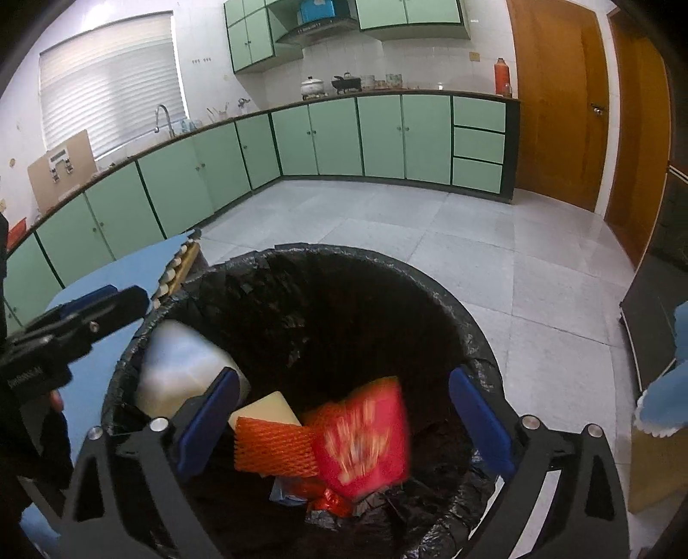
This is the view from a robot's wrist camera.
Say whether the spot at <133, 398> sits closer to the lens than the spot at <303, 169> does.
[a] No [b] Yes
b
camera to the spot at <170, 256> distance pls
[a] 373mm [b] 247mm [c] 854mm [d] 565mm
a
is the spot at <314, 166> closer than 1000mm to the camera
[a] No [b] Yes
a
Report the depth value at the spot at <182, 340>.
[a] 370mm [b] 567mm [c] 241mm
c
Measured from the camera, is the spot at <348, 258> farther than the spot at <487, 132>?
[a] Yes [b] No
b
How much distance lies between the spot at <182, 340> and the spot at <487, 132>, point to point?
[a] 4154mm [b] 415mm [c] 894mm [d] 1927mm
d
